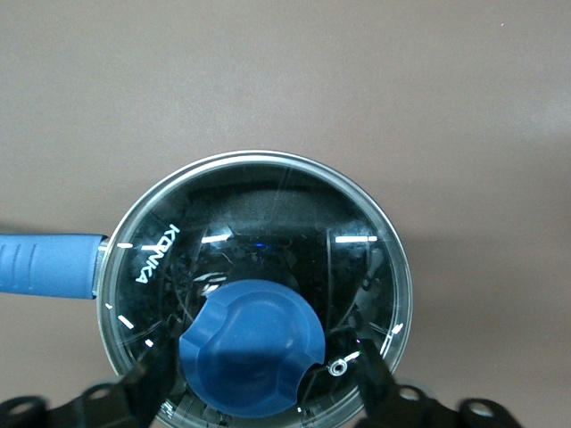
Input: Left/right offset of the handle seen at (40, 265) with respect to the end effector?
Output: 12.7 centimeters to the left.
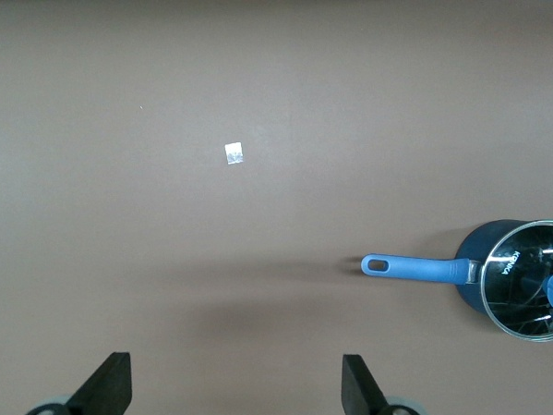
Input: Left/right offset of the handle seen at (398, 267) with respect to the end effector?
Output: 19.5 centimeters to the right.
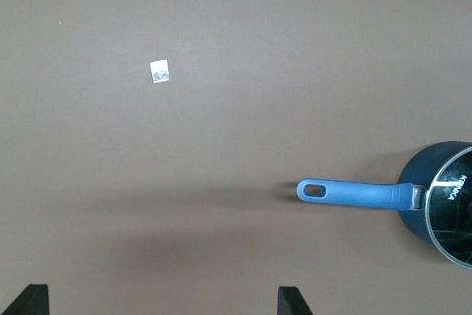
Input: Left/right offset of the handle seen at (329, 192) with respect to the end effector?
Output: 18.4 centimeters to the right.
